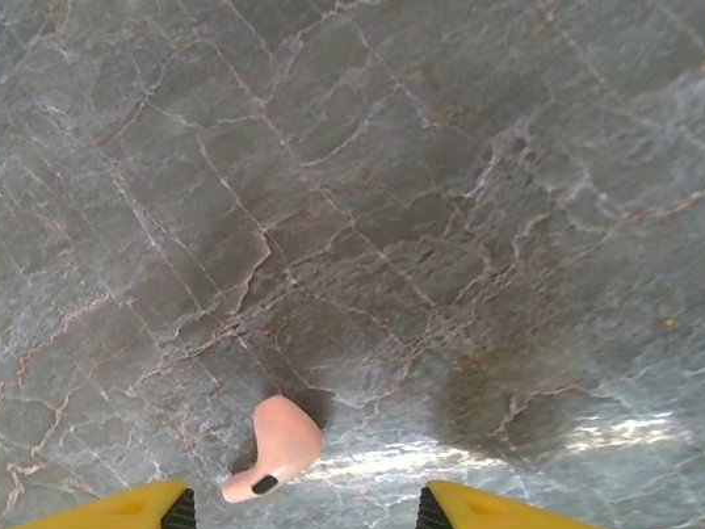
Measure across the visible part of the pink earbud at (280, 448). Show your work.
Actual size ≈ 2.1 cm
Edge pixels: (261, 494), (298, 407)
Size in the image = √((298 - 261)² + (494 - 407)²) = 95 px
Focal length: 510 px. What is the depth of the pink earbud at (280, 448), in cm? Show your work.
Depth = focal length · actual size / size in the image = 510 · 2.1 / 95 = 11.3 cm
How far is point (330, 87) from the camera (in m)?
0.091
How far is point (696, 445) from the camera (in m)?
0.092
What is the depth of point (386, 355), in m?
0.103
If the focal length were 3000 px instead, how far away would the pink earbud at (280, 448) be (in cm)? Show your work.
Depth = focal length · actual size / size in the image = 3000 · 2.1 / 95 = 66.3 cm
